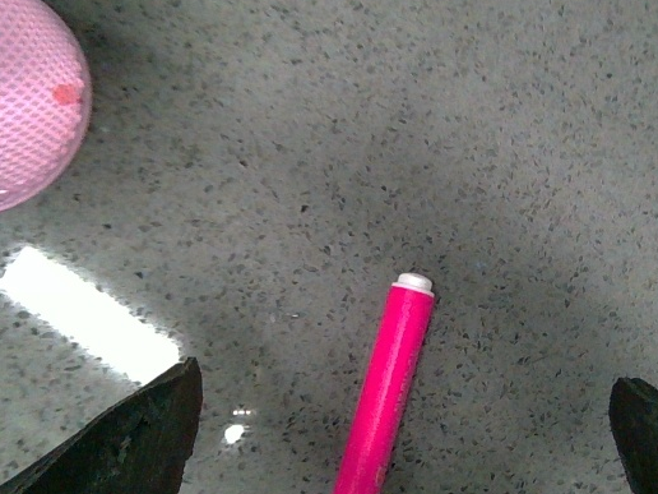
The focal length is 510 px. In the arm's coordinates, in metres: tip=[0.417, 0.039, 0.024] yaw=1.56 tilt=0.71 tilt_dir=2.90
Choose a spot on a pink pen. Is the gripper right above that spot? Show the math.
Pink pen: pixel (409, 304)
Spot straight below the gripper: (345, 374)
Offset right in the picture ≈ 0.020 m
Offset up in the picture ≈ 0.023 m
Picture right, in the arm's axes = (cos(yaw), sin(yaw)) = (cos(1.56), sin(1.56)) = (0.011, 1.000)
Picture up, in the arm's axes = (-sin(yaw), cos(yaw)) = (-1.000, 0.011)
Move = offset right × picture right + offset up × picture up = 0.020 × (0.011, 1.000) + 0.023 × (-1.000, 0.011) = (-0.023, 0.020) m
New position = tip + move = (0.417, 0.039) + (-0.023, 0.020) = (0.394, 0.059) m
Distance to move = √((-0.023)² + 0.020²) = 0.030 m
Lined up (within 0.02 m)? 0.030 ≥ 0.02, so no
